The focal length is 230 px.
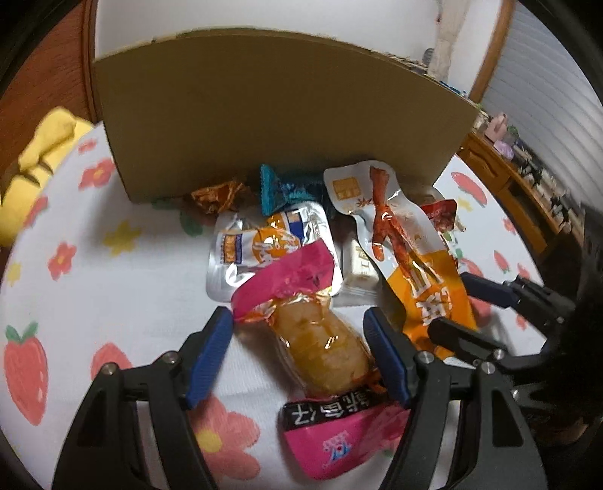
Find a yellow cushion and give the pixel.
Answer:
(35, 157)

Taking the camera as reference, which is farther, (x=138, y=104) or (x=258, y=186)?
(x=258, y=186)

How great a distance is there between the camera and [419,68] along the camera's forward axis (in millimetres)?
1342

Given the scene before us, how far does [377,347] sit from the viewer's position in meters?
0.09

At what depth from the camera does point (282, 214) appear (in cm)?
15.7

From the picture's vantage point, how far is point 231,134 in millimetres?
132

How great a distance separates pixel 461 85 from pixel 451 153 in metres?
2.02

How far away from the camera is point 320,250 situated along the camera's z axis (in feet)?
0.41

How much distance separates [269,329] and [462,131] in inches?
9.44

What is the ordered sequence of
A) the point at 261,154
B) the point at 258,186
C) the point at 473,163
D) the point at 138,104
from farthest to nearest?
the point at 473,163, the point at 258,186, the point at 261,154, the point at 138,104

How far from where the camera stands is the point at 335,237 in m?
0.17

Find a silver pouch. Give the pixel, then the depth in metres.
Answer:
(264, 241), 0.138 metres

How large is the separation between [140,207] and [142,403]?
5.72 inches

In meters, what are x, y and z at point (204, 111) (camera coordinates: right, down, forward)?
(-0.057, -0.083, 0.112)

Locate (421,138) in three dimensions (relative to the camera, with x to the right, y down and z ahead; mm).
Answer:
(108, -98, 166)

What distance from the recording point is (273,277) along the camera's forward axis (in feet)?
0.37

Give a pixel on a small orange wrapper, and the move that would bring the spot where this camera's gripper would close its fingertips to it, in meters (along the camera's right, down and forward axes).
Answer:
[219, 196], offset (-0.057, -0.073, 0.024)

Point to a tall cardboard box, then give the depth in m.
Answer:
[271,113], 0.126 m

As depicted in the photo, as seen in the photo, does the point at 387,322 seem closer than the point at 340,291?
Yes

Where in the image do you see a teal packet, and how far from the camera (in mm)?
(286, 189), 162 mm

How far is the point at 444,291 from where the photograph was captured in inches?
5.23

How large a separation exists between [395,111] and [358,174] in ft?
0.20
